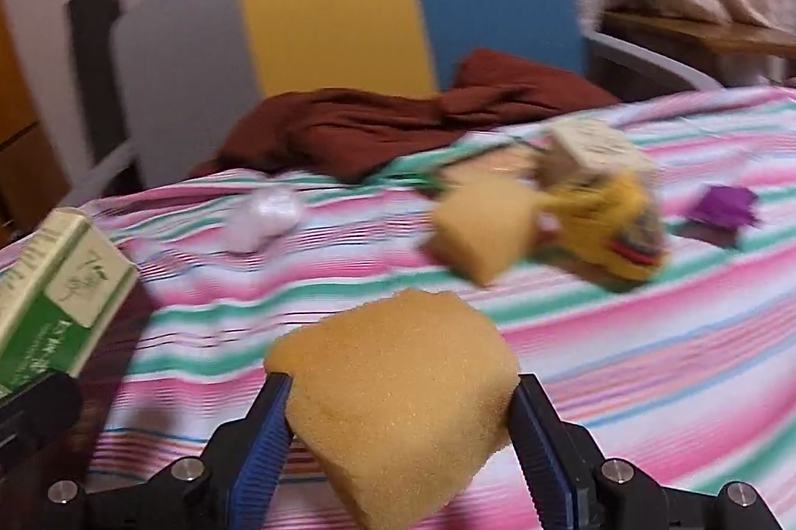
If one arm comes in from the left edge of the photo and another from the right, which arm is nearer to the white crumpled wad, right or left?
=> left
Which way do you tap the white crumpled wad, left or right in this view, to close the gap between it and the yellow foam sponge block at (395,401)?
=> right
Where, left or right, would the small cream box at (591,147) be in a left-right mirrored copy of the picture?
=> left
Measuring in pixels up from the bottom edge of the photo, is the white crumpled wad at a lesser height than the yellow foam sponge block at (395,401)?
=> no
